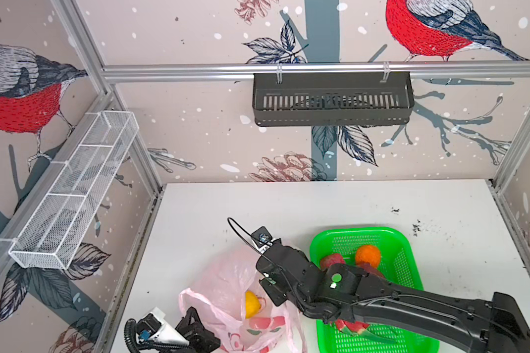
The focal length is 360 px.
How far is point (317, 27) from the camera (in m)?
0.920
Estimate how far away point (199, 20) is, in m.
0.892
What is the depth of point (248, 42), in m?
0.941
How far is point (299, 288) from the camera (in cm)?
56.3
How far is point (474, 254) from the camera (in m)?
1.062
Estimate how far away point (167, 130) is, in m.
1.132
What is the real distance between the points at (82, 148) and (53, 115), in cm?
9.3
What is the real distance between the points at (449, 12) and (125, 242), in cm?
113.0
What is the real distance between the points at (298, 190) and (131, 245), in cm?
57.8
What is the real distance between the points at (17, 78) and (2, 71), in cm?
3.9
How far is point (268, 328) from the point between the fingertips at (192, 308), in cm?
17.7
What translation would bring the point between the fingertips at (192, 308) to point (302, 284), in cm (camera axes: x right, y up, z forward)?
23.5, 8.7, -19.3
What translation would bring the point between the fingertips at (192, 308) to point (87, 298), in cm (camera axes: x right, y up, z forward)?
-31.8, -1.7, 16.1
